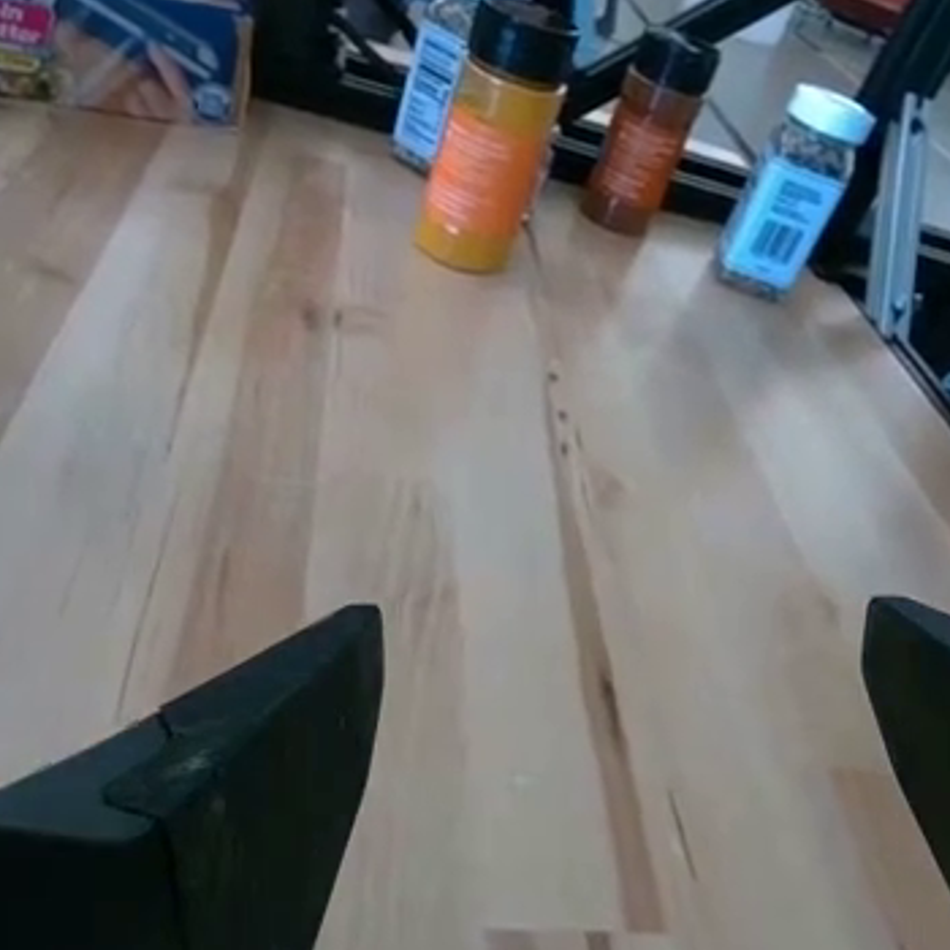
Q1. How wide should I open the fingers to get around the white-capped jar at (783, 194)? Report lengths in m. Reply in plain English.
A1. roughly 0.045 m

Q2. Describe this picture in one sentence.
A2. A black two-fingered gripper is held open over a wooden tabletop, with several spice jars and part of a printed box near the far edge.

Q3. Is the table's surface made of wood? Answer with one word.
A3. Yes

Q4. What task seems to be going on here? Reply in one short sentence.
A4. The open, empty gripper may be about to pick up one of the items on the table, but the exact task isn't clear.

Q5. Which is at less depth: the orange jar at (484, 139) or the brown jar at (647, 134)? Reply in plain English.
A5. Going with the orange jar.

